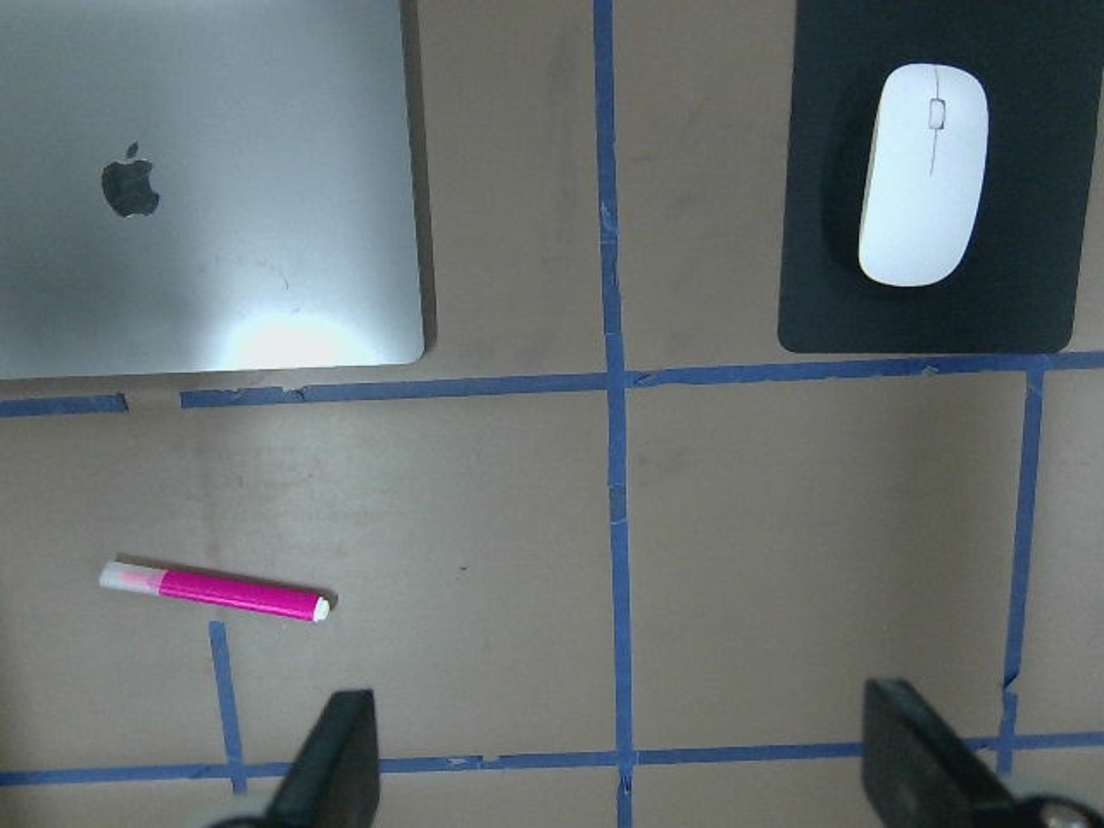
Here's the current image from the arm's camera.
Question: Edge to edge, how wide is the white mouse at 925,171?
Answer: 6.0 cm

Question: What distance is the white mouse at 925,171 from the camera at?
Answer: 41.3 cm

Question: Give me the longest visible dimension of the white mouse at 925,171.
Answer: 11.2 cm

